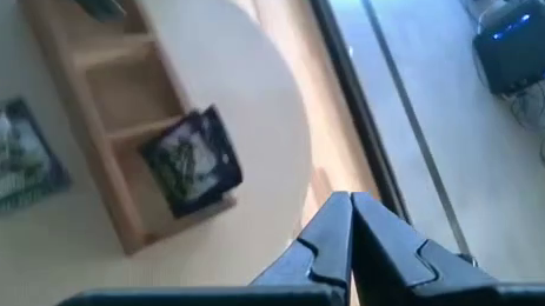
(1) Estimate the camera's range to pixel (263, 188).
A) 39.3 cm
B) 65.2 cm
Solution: A)
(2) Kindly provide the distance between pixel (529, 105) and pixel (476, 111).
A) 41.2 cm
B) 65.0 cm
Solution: B)
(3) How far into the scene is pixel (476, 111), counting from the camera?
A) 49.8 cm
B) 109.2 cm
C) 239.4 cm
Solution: C)
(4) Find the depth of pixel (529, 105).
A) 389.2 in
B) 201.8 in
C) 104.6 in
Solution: C)
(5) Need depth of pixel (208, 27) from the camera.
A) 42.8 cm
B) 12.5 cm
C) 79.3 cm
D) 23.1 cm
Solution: A)
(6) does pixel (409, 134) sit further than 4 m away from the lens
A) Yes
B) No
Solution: B)
